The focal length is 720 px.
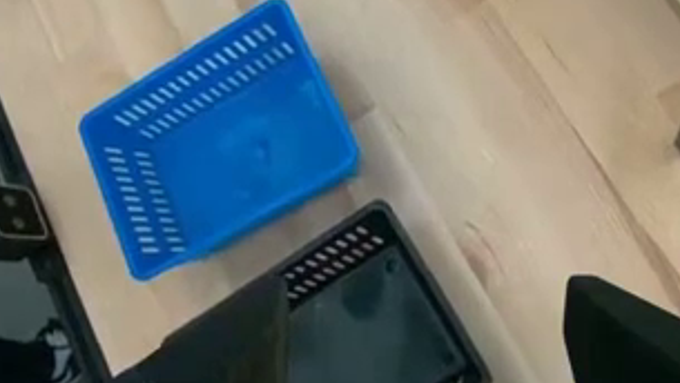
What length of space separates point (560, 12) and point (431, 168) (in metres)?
0.122

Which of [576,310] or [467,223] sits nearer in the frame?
[576,310]

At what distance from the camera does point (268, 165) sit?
0.474m

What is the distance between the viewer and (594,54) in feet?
1.361

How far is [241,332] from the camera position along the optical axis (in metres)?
0.083

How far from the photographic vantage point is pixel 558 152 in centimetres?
41.4

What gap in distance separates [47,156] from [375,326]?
27.7cm

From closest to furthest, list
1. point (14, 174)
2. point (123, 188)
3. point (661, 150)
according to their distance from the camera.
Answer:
point (661, 150)
point (123, 188)
point (14, 174)

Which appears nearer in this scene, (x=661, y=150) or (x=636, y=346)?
(x=636, y=346)

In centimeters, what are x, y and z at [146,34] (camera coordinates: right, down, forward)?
(-13.8, -11.3, 52.2)

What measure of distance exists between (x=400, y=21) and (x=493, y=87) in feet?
0.251

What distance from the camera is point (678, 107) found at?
15.57 inches

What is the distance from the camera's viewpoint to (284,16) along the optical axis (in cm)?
43.5

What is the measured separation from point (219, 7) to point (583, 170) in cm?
27.0

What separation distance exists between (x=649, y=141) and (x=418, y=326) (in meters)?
0.170

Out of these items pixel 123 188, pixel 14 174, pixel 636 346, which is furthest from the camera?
pixel 14 174

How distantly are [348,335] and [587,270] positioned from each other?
0.145 meters

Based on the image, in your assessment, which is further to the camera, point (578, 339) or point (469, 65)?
point (469, 65)

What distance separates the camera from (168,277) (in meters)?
0.487

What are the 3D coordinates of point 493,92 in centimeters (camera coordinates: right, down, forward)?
(9.4, -6.0, 43.2)

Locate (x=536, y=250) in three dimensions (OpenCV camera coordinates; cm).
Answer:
(11.4, 3.4, 41.1)

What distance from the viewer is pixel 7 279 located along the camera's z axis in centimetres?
159.4

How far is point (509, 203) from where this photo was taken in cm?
41.9
